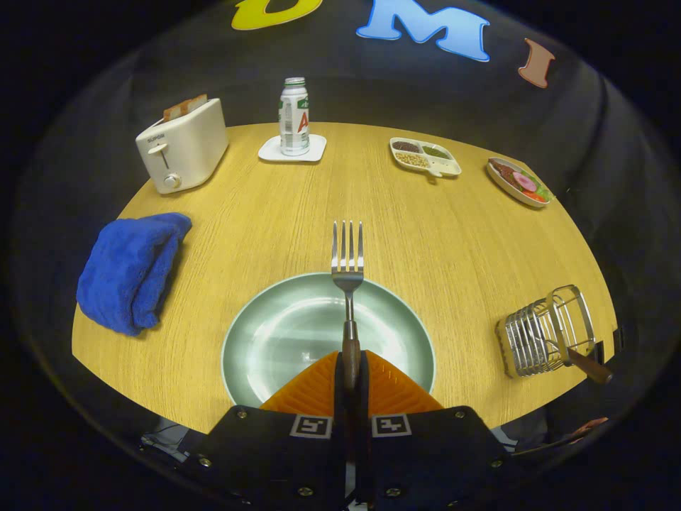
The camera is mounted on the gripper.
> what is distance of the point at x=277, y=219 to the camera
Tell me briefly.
Approximately 306 mm.
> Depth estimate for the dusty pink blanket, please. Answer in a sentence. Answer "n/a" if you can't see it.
n/a
